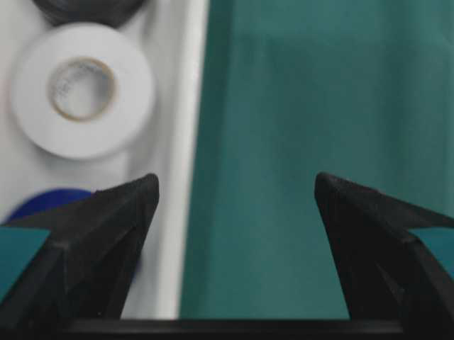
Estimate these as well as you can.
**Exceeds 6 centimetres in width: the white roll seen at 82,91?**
yes

